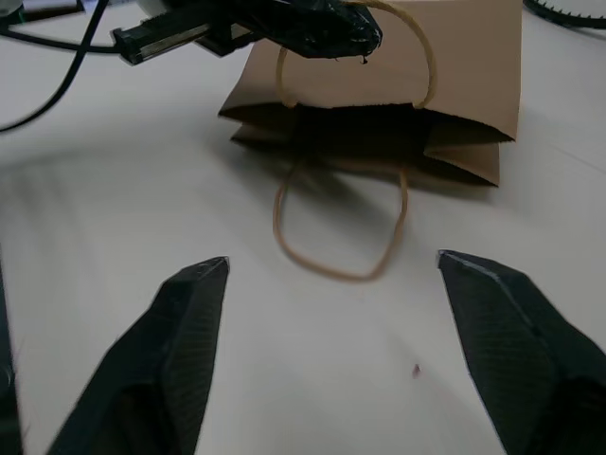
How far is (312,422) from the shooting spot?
0.484 ft

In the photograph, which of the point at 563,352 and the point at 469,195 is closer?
the point at 563,352

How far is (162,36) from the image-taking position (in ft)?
0.579

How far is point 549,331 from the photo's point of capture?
63 mm

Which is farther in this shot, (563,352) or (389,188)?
(389,188)

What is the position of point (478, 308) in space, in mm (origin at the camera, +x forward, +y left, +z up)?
(81, -39, -18)

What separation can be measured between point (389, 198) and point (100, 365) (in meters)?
0.213

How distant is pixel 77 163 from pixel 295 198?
165 millimetres

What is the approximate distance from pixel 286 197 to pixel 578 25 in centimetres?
46.4

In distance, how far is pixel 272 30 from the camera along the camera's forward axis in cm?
18.0

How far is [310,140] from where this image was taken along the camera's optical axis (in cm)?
28.8

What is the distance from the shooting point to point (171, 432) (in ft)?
0.205

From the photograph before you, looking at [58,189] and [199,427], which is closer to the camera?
[199,427]

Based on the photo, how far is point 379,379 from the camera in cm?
16.4

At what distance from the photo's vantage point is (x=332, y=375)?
16.5cm

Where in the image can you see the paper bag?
[380,85]

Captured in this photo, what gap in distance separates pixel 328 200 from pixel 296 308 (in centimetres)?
8.4

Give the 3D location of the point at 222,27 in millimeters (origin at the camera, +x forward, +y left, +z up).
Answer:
(193, 39, 103)
